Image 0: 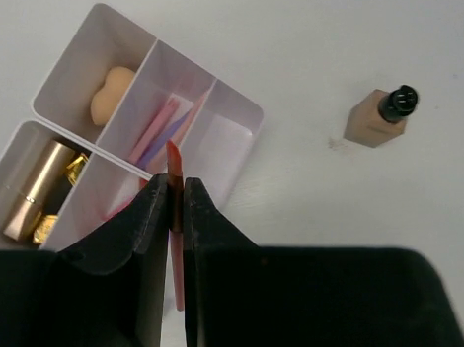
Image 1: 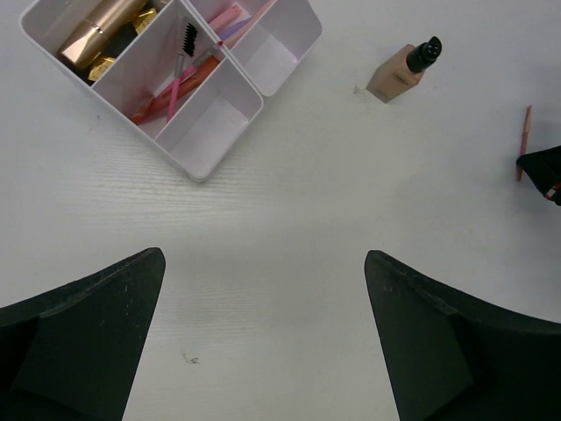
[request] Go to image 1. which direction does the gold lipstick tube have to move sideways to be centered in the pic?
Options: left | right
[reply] right
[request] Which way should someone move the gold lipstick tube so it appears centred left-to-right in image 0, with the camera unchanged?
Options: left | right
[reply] right
